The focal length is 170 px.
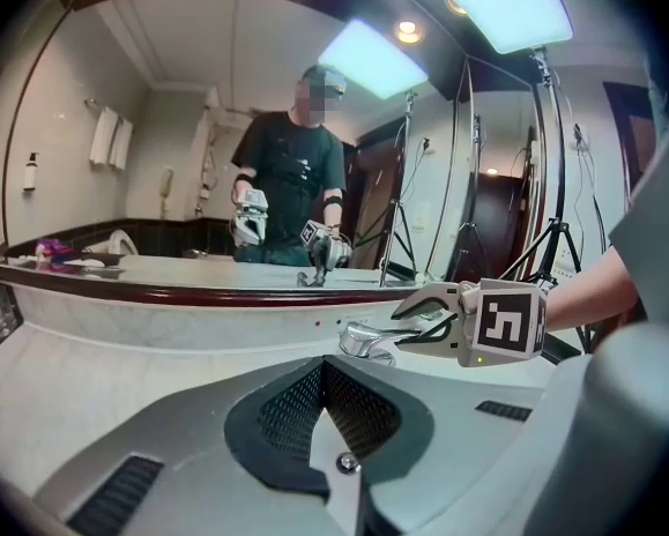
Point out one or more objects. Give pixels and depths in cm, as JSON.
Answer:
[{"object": "faucet", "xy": [364, 342], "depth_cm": 26.6}]

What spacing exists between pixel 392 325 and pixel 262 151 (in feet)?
2.89

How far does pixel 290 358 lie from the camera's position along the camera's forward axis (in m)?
0.32

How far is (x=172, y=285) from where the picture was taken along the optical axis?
0.715ft

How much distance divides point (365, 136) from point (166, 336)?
2124 mm

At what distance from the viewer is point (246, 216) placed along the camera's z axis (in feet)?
1.62

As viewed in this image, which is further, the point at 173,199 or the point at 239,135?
the point at 239,135

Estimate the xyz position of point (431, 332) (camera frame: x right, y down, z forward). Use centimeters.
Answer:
(25.4, 16.6, 41.0)

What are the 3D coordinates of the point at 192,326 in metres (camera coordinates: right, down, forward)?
(-0.245, 0.102, 0.239)

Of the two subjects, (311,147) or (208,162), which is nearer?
(311,147)

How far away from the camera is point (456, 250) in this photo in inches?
31.53

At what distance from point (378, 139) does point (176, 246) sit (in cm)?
221.2

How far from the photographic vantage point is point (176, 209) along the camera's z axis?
1.15 m

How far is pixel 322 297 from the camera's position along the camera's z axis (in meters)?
0.34

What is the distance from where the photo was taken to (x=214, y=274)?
618mm

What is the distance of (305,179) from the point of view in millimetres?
795

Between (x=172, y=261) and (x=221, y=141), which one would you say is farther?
(x=221, y=141)

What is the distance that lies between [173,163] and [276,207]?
127.0cm
